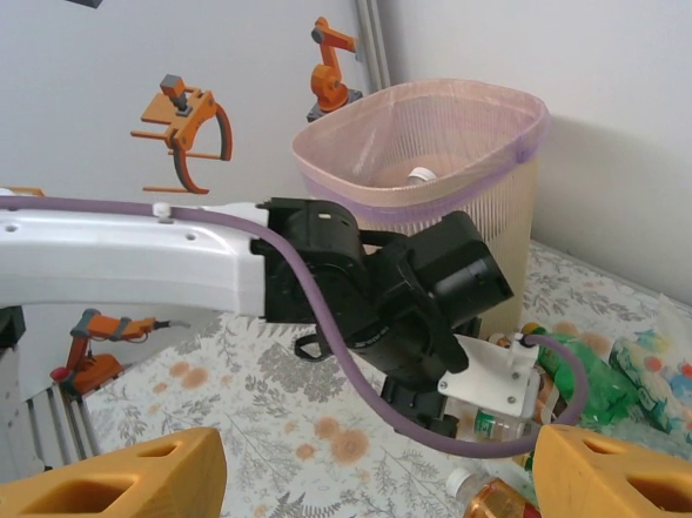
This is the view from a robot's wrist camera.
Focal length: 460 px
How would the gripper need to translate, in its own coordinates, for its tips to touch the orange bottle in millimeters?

right: 110 millimeters, then down: 302 millimeters, then forward: 208 millimeters

